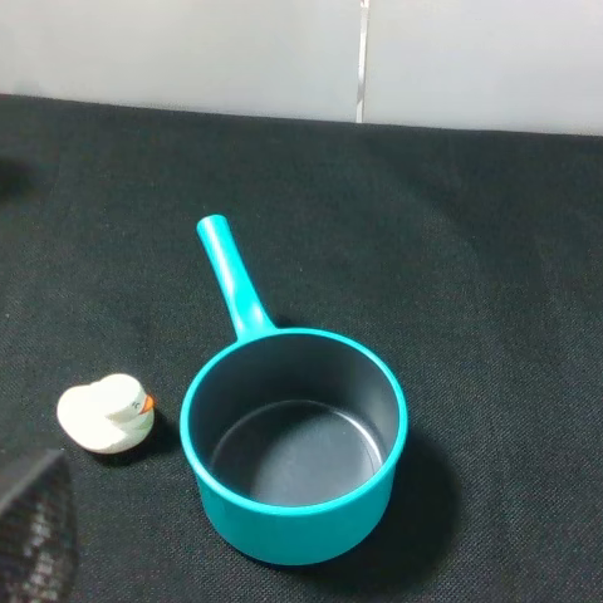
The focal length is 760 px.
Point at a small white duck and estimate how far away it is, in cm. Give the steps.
Position in the image: (107, 413)
Endpoints: (64, 430), (153, 400)
Apparent size = sqrt((153 - 64)**2 + (430 - 400)**2) = 94 px
Real size ~ 5.0 cm
Depth = focal length * real size / apparent size = 760 * 5.0 / 94 = 40.4 cm
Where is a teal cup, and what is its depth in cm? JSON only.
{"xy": [294, 421], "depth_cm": 43.9}
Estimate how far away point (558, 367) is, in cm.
48.2
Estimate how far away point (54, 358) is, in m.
0.472
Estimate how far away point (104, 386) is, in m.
0.416
